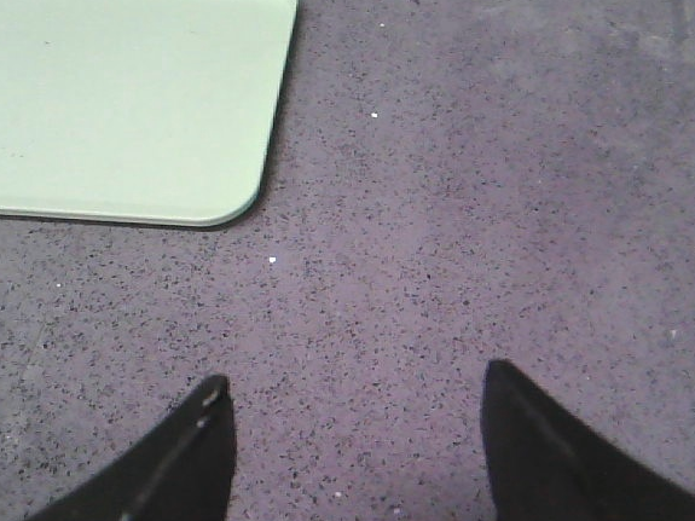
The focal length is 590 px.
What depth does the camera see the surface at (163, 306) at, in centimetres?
34 cm.
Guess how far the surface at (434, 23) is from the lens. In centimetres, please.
49 cm.
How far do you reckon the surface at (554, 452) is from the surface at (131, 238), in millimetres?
329 mm.
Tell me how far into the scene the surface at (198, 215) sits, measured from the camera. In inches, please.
14 in.
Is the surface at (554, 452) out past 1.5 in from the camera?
Yes.
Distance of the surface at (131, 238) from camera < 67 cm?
Yes.
